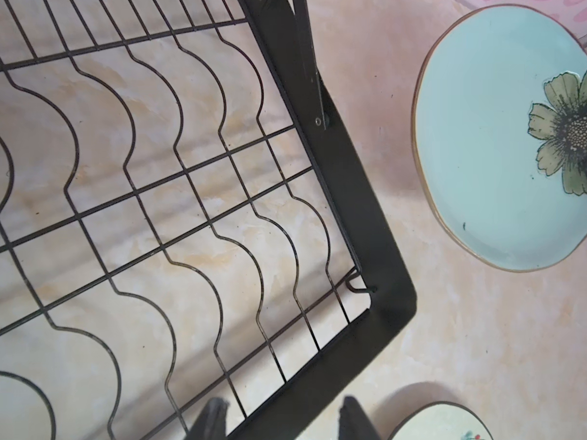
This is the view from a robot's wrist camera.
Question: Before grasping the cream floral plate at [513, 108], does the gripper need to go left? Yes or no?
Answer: No.

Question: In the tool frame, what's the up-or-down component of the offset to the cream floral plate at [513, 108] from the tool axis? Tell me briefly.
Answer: About 51 millimeters up.

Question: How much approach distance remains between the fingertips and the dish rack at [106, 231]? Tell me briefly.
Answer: Something like 123 millimeters.

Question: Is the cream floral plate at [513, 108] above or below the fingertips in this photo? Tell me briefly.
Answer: The cream floral plate at [513, 108] appears above the fingertips in the photo.

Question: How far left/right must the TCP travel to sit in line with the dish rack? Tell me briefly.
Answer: Maybe 112 millimeters to the left.

